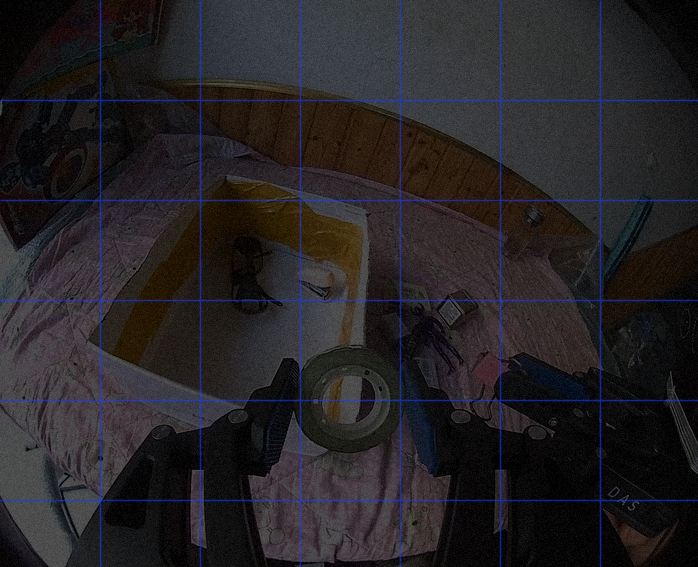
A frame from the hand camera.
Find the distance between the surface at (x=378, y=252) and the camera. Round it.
20 in
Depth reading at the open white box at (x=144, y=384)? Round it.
6 in
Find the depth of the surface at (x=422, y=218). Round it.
27 in
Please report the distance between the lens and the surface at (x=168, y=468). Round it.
2 in
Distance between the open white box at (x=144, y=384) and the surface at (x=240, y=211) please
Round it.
12 in
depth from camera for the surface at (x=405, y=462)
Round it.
10 in
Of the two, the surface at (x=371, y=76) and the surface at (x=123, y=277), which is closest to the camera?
The surface at (x=123, y=277)
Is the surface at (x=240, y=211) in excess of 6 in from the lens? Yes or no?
Yes
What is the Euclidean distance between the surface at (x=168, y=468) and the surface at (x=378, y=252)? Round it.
20 in
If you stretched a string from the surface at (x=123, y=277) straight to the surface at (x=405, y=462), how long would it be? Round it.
18 in
